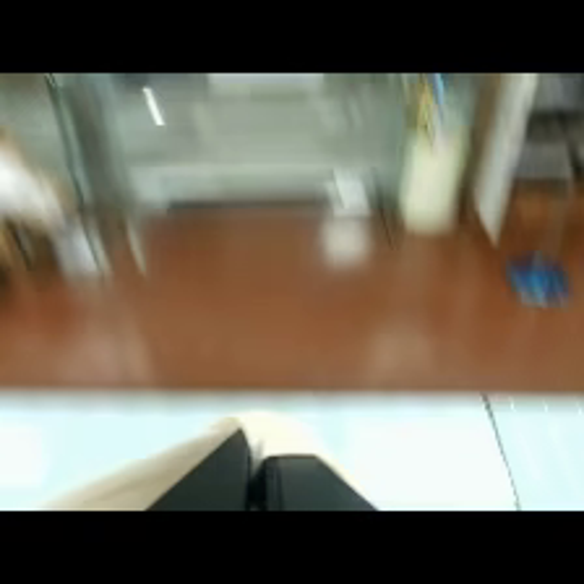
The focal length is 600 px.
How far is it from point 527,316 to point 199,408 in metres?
0.610

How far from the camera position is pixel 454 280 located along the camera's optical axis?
3.837 feet

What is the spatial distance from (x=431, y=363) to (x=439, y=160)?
0.532 meters

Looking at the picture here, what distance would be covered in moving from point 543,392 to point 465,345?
0.146 metres

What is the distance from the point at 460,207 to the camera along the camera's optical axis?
1.365 m

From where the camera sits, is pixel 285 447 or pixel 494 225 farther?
pixel 494 225

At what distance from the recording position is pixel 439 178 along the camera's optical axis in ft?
4.351

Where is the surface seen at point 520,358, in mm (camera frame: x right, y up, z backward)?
(442, -56, -993)

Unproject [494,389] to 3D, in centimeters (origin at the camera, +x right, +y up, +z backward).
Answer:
(38.0, -10.3, -94.5)

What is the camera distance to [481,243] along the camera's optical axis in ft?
4.133

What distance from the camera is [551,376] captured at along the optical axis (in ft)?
3.142

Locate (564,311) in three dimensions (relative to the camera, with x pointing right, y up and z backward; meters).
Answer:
(0.557, 0.023, -1.074)

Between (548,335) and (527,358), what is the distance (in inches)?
2.96

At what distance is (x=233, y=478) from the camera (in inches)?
5.86

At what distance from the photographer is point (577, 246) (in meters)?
1.226

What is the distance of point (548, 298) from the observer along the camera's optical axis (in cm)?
110.7

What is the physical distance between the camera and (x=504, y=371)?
0.972 metres

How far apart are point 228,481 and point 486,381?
0.898 meters

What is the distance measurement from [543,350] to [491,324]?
3.84 inches
